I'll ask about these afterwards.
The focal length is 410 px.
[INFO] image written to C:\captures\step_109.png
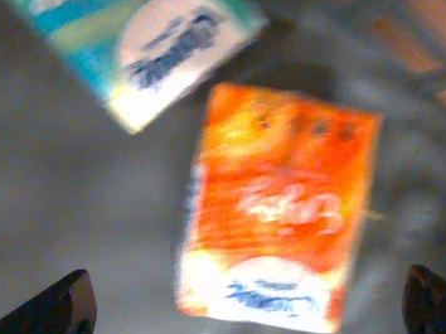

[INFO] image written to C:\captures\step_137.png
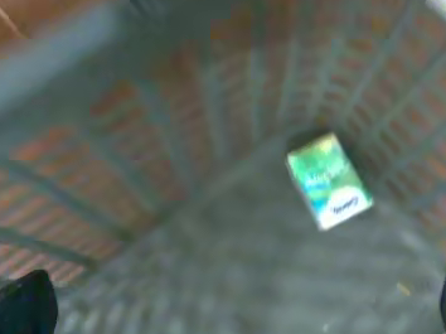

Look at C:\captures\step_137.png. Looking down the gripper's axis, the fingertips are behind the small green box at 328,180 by 24 cm.
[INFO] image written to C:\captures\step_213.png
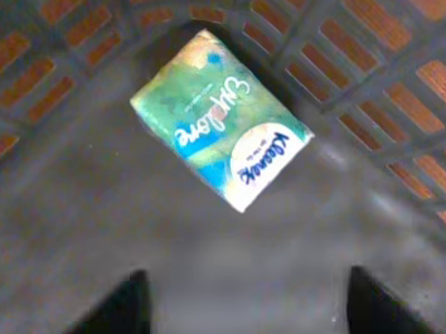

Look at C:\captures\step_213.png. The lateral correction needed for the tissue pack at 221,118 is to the left.
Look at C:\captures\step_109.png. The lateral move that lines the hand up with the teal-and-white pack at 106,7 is 4 cm left.
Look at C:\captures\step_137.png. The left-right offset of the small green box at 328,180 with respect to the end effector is 7 cm right.
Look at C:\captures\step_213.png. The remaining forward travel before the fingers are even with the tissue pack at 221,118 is 10 cm.
